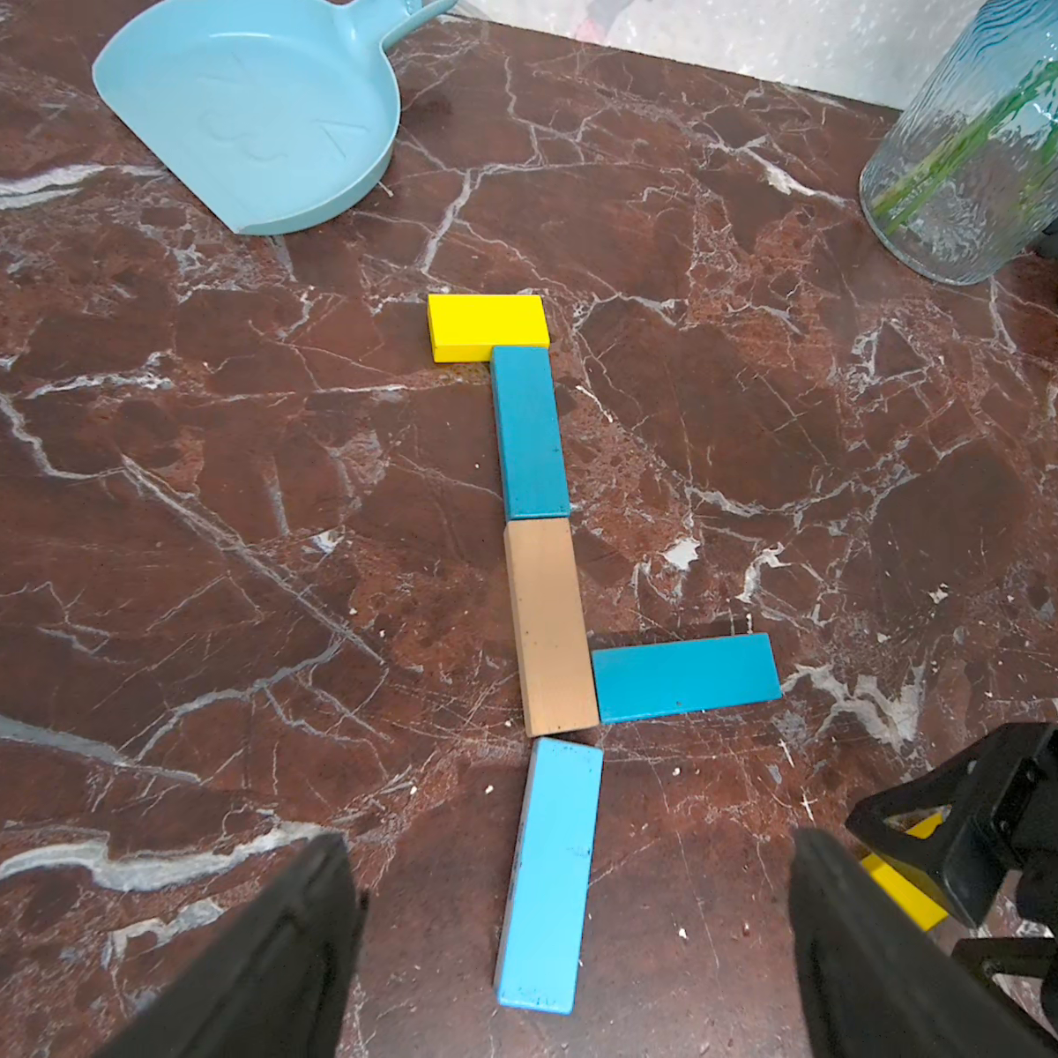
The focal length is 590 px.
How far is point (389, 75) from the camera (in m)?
0.337
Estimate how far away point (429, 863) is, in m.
0.234
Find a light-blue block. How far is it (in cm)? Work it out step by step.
Pixel: (558, 817)
Opposite edges: (514, 870), (588, 880)
Span in pixels = sqrt((588 - 514)^2 + (880 - 870)^2) = 75 px
Actual span: about 2.9 cm
Distance from the camera = focal length * actual span / span in pixels = 590 * 2.9 / 75 = 22.8 cm
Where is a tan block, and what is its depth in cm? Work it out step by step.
Pixel: (558, 689)
Opposite edges: (534, 519), (563, 730)
Span in pixels = sqrt((563 - 534)^2 + (730 - 519)^2) = 213 px
Actual span: about 8.9 cm
Distance from the camera = focal length * actual span / span in pixels = 590 * 8.9 / 213 = 24.7 cm
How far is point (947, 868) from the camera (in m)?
0.184
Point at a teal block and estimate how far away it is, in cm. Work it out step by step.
Pixel: (523, 383)
Opposite edges: (522, 347), (538, 517)
Span in pixels = sqrt((538 - 522)^2 + (517 - 347)^2) = 171 px
Actual span: about 8.7 cm
Distance from the camera = focal length * actual span / span in pixels = 590 * 8.7 / 171 = 30.0 cm
